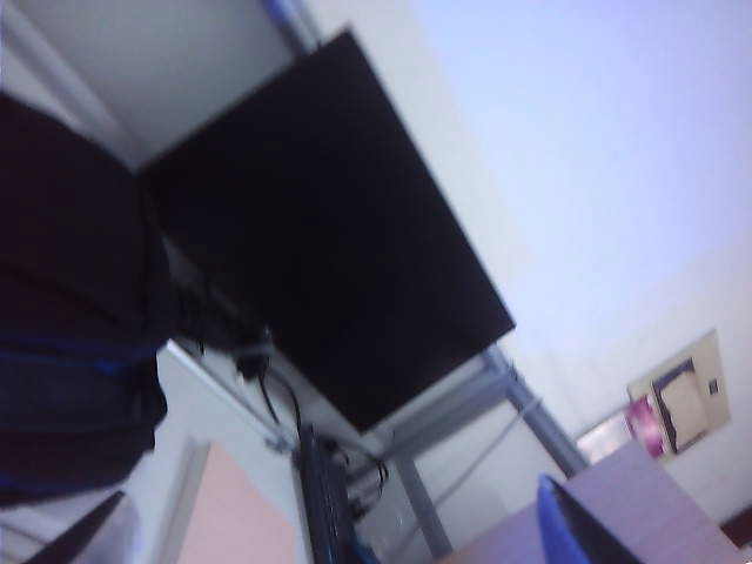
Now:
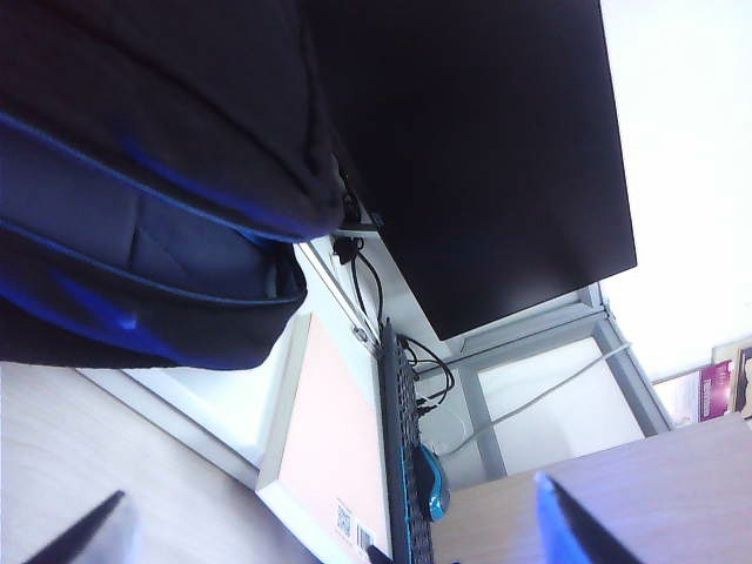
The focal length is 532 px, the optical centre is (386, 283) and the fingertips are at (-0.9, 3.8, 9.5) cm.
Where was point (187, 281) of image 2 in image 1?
[32, 417]
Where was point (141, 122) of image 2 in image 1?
out of view
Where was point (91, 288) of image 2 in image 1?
out of view
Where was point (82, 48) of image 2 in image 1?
out of view
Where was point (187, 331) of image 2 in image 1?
[32, 461]
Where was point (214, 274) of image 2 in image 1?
[68, 409]
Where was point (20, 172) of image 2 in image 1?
out of view
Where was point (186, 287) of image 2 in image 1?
[29, 423]
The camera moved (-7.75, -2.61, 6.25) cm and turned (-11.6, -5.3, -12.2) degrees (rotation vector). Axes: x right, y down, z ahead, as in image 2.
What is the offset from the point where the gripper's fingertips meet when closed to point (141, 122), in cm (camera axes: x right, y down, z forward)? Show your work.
Same point in image 1: out of view, so can't triangulate
Estimated depth ~ 17.2 cm
Right of the camera = (x - centre x) * depth / focal length = (141 - 386) * 17.2 / 532 = -7.9 cm
Down from the camera = (y - centre y) * depth / focal length = (122 - 283) * 17.2 / 532 = -5.2 cm
Offset = (right, down, depth) - fingertips = (-7.9, -5.2, 17.2) - (-0.9, 3.8, 9.5) = (-7.0, -9.0, 7.7) cm
Would the fingertips close on that exact spot? no
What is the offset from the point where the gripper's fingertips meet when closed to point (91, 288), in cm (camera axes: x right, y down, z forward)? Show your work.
Same point in image 1: out of view, so can't triangulate
Estimated depth ~ 20.8 cm
Right of the camera = (x - centre x) * depth / focal length = (91 - 386) * 20.8 / 532 = -11.5 cm
Down from the camera = (y - centre y) * depth / focal length = (288 - 283) * 20.8 / 532 = 0.2 cm
Offset = (right, down, depth) - fingertips = (-11.5, 0.2, 20.8) - (-0.9, 3.8, 9.5) = (-10.6, -3.6, 11.3) cm
Would the fingertips close on that exact spot? no
